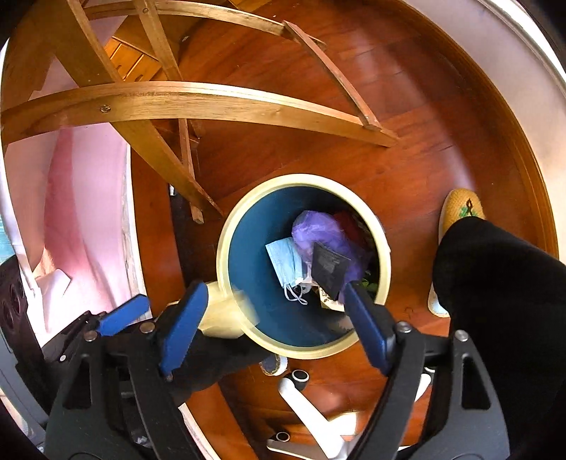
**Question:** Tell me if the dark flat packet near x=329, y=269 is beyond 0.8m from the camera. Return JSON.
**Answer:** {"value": false}

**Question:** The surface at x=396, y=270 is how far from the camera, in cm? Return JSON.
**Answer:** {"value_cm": 42.7}

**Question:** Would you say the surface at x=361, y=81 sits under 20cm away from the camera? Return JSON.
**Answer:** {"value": false}

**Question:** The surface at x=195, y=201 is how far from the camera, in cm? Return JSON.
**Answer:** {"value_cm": 44.6}

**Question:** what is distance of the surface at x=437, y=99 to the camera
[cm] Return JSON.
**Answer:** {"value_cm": 36.8}

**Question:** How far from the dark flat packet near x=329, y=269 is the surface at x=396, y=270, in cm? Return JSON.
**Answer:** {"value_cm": 21.4}

